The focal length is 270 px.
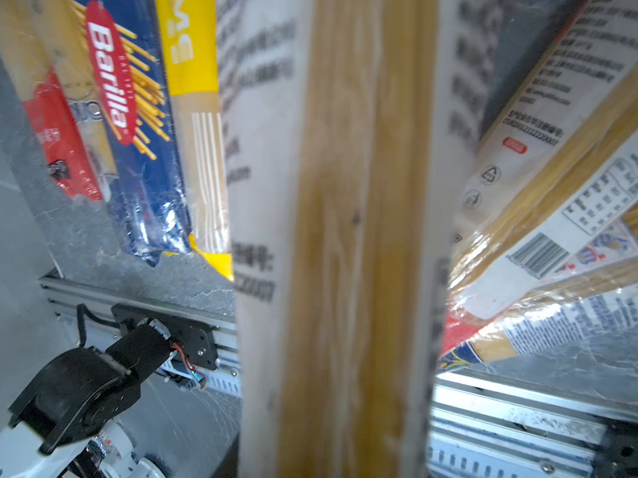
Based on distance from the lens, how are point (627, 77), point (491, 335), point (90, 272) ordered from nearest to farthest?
1. point (627, 77)
2. point (491, 335)
3. point (90, 272)

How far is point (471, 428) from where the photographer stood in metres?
0.26

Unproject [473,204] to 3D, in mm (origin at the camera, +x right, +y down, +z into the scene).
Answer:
(91, -19, 157)

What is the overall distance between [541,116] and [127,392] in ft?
1.49

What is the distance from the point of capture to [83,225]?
394mm

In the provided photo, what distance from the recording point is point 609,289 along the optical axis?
0.505 ft

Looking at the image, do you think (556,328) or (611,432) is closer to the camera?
(556,328)

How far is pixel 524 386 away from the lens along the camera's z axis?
229 mm

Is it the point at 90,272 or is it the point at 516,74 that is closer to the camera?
the point at 516,74

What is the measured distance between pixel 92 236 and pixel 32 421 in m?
0.22

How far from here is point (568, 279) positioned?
16.2 cm

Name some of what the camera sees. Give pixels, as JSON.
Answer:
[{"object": "white-labelled bag", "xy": [339, 247]}]

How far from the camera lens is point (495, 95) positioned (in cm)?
16.7

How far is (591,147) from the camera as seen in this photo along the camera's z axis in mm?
123

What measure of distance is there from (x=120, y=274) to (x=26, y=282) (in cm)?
26.7

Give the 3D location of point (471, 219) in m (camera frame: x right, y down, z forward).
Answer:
(0.089, -0.011, 0.156)

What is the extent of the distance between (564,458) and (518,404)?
2.29 inches

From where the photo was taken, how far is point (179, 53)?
16.0 centimetres
